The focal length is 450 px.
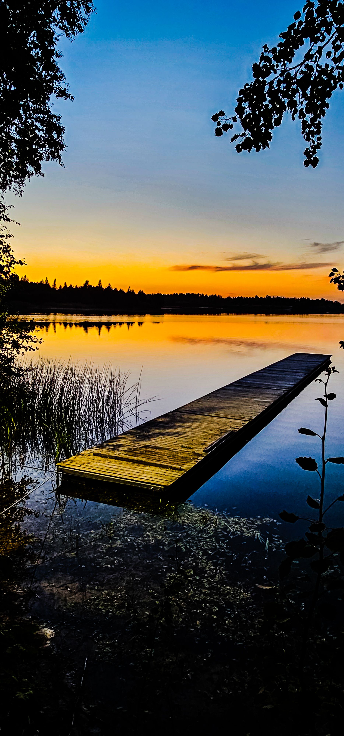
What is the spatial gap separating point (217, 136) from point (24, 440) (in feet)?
17.8

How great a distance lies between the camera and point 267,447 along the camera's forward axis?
7.62 m

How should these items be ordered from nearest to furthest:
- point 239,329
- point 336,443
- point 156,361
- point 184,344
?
point 336,443 < point 156,361 < point 184,344 < point 239,329

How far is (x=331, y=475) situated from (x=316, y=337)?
2986 cm

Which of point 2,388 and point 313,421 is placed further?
point 313,421

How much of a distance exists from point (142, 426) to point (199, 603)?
4179 mm

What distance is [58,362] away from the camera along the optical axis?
16609mm

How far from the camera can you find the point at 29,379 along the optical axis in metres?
10.3

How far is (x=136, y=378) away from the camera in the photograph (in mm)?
14633

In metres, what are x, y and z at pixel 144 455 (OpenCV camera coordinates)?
(-0.35, 1.09, 5.54)

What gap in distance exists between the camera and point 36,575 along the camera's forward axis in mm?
3312

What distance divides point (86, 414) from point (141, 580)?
18.2 ft

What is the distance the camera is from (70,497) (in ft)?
16.1

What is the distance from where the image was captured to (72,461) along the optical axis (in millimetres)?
5293

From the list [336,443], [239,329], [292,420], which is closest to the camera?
[336,443]

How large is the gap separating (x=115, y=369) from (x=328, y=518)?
11740 millimetres

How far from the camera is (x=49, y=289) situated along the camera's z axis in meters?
69.8

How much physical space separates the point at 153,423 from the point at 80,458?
203 cm

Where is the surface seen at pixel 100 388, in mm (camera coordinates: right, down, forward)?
(-1654, 483, 10305)

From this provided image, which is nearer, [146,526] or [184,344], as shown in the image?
[146,526]

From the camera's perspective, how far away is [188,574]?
135 inches

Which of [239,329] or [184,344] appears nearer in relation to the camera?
[184,344]

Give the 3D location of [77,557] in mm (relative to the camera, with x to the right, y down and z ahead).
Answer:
(-761, 1536, 3602)
